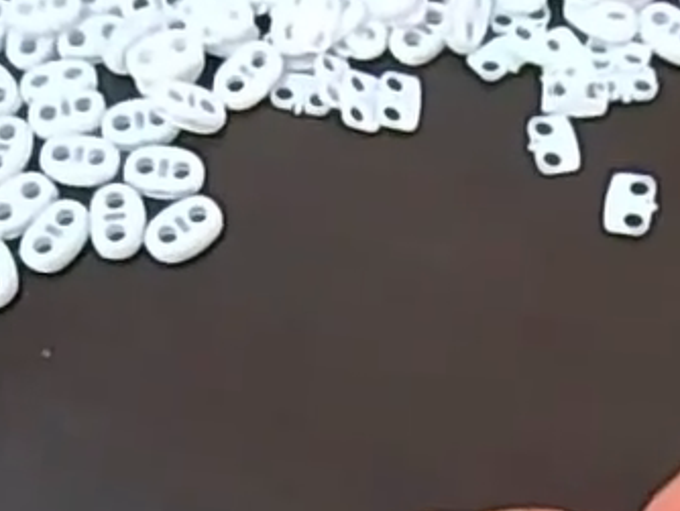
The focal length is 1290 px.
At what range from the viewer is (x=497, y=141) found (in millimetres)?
368

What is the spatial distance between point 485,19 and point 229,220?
3.87 inches

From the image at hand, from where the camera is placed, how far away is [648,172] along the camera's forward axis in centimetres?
36.5

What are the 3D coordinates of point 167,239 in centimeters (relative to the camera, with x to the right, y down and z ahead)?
(-4.7, -0.4, 34.8)

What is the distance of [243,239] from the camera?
351 millimetres

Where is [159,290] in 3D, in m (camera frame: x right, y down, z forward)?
(-0.048, 0.009, 0.343)

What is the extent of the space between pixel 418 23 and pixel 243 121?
0.194 ft

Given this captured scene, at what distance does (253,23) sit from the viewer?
37.5 cm

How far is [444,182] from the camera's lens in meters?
0.361

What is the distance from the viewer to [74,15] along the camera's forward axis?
1.239 feet

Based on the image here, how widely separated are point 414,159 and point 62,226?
100mm

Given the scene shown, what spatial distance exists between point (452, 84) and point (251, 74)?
0.192ft

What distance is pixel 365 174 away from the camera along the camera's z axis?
0.362 meters

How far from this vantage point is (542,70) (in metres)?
0.376

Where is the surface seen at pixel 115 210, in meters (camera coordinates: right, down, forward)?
(-0.062, -0.012, 0.352)

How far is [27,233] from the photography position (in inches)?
13.68
